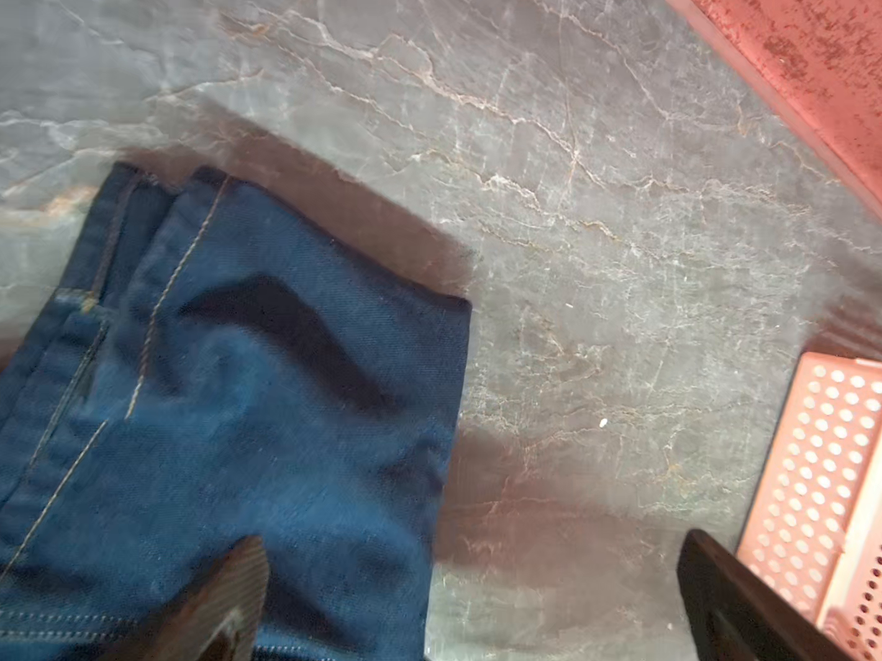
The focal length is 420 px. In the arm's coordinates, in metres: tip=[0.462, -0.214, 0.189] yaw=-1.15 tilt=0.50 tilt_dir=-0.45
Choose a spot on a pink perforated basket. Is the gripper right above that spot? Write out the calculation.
Pink perforated basket: at (863, 489)
Going straight down, the gripper lands at: (373, 382)
Gap right in the picture: about 0.387 m
Gap up in the picture: about -0.120 m
Picture right, in the arm's axes = (cos(yaw), sin(yaw)) = (cos(-1.15), sin(-1.15)) = (0.408, -0.913)
Picture up, in the arm's axes = (-sin(yaw), cos(yaw)) = (0.913, 0.408)
Move = gap right * picture right + gap up * picture up = 0.387 * (0.408, -0.913) + (-0.120) * (0.913, 0.408) = (0.048, -0.402) m
New position = tip + move = (0.462, -0.214) + (0.048, -0.402) = (0.510, -0.616) m
Length of the move = sqrt(0.048^2 + (-0.402)^2) = 0.405 m
Lined up (within 0.02 m)? 0.405 >= 0.02, so no
